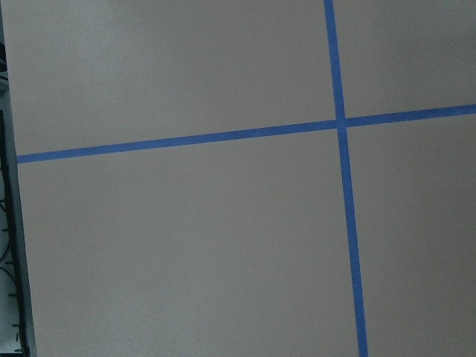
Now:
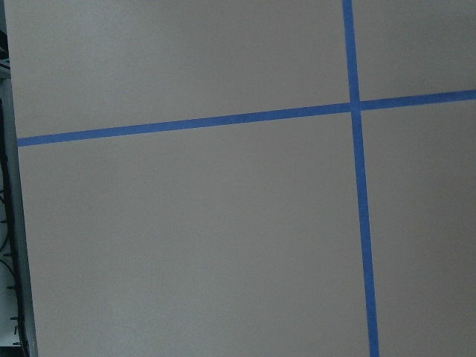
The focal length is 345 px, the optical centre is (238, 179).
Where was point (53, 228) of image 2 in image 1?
[53, 242]
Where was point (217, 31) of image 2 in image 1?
[208, 52]
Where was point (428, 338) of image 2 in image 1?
[414, 345]
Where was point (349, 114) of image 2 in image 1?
[335, 130]
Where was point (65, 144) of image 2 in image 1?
[63, 161]
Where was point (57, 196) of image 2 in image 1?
[56, 212]
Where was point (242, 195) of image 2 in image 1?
[234, 209]
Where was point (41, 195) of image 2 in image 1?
[40, 210]
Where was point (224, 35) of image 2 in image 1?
[214, 55]
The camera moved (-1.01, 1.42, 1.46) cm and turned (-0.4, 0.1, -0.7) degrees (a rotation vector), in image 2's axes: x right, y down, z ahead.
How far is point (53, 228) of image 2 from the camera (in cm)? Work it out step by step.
Match in image 1: (53, 242)
Lens distortion: small
With the camera's turn undone = (53, 242) rotated by (0.4, -0.1, 0.7) degrees = (52, 237)
Disparity in y = 237 - 228 = 9 px, too small to triangulate
Estimated depth ~ 41.5 cm
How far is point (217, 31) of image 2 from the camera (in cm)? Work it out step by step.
Match in image 1: (208, 52)
Lens distortion: small
With the camera's turn undone = (208, 52) rotated by (0.4, -0.1, 0.7) degrees = (209, 49)
Disparity in y = 49 - 31 = 18 px
Pixels from centre = 49 - 179 = -130 px
Depth = (focal length * move down - pixels from centre * move ahead) / disparity = (345 * 1.42 - (-130) * 1.46) / 18 = (489.9 - (-189.8)) / 18 = 679.7 / 18 = 37.8 cm
